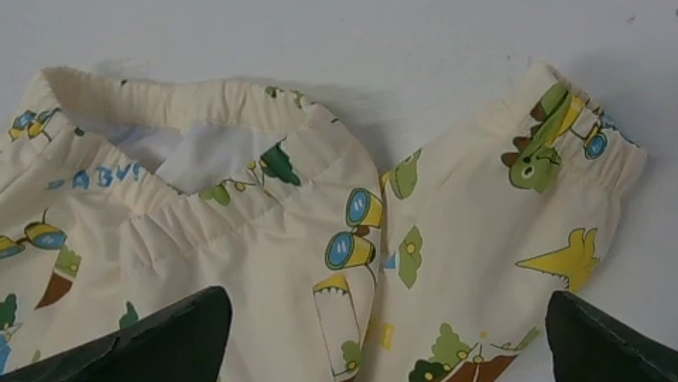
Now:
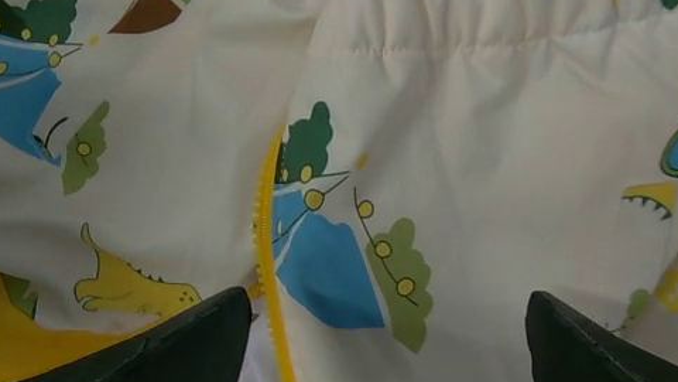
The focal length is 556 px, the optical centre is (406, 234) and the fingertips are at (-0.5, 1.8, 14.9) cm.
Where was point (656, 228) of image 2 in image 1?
[342, 302]
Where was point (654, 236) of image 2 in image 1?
[344, 307]
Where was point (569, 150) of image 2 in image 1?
[275, 277]
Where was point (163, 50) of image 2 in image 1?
[64, 308]
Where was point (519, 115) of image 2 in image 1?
[248, 269]
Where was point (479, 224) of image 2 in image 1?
[245, 337]
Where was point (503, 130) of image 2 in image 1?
[242, 281]
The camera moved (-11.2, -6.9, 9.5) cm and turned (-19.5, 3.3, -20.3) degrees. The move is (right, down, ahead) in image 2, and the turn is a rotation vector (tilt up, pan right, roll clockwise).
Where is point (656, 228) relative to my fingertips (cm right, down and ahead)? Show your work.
Same point in image 1: (342, 302)
Lens distortion: small
Corrected for the turn = (342, 302) rotated by (19.5, -3.3, 20.3) degrees = (322, 81)
Shift in x = 322 − 656 = -334 px
Pixels from centre = 322 − 406 = -84 px
Depth = (focal length × move right − pixels from centre × move ahead) / shift = (556 × (-11.2) − (-84) × 9.5) / (-334) = (-6227.2 − (-798)) / (-334) = -5429.2 / (-334) = 16.3 cm
Right of the camera = (x − centre x) × depth / focal length = (656 − 406) × 16.3 / 556 = 7.3 cm
Down from the camera = (y − centre y) × depth / focal length = (228 − 234) × 16.3 / 556 = -0.2 cm
Offset = (right, down, depth) − fingertips = (7.3, -0.2, 16.3) − (-0.5, 1.8, 14.9) = (7.8, -2.0, 1.4) cm
Between the fingers? no
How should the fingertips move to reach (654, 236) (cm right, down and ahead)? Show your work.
Same point in image 1: (344, 307)
Lens distortion: small
Corrected for the turn = (344, 307) rotated by (19.5, -3.3, 20.3) degrees = (322, 86)
Shift in x = 322 − 654 = -332 px
Pixels from centre = 322 − 406 = -84 px
Depth = (focal length × move right − pixels from centre × move ahead) / shift = (556 × (-11.2) − (-84) × 9.5) / (-332) = (-6227.2 − (-798)) / (-332) = -5429.2 / (-332) = 16.4 cm
Right of the camera = (x − centre x) × depth / focal length = (654 − 406) × 16.4 / 556 = 7.3 cm
Down from the camera = (y − centre y) × depth / focal length = (236 − 234) × 16.4 / 556 = 0.1 cm
Offset = (right, down, depth) − fingertips = (7.3, 0.1, 16.4) − (-0.5, 1.8, 14.9) = (7.8, -1.7, 1.5) cm
Between the fingers? no
